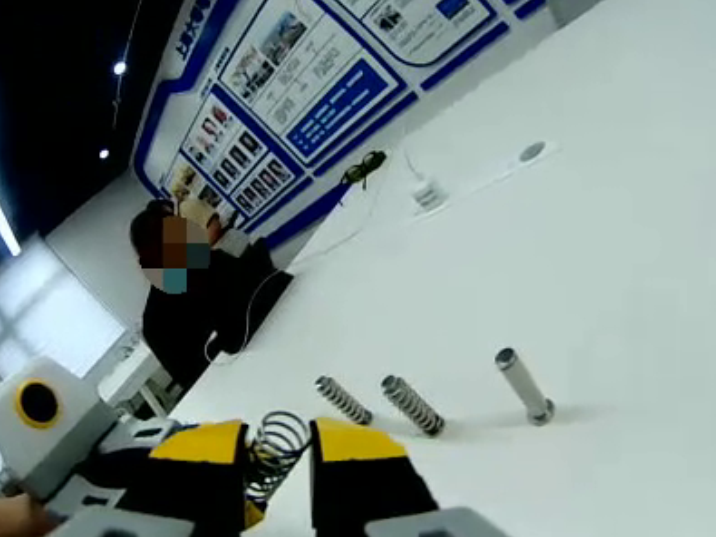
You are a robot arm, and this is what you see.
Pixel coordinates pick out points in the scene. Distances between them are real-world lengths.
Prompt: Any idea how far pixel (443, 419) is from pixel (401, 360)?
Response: 9.9 cm

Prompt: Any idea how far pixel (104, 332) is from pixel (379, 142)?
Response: 377.7 cm

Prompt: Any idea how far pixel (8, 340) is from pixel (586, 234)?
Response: 510.1 cm

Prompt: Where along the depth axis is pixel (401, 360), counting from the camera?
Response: 34.2 cm

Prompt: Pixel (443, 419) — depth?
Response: 24.8 cm

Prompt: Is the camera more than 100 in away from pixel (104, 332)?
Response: yes

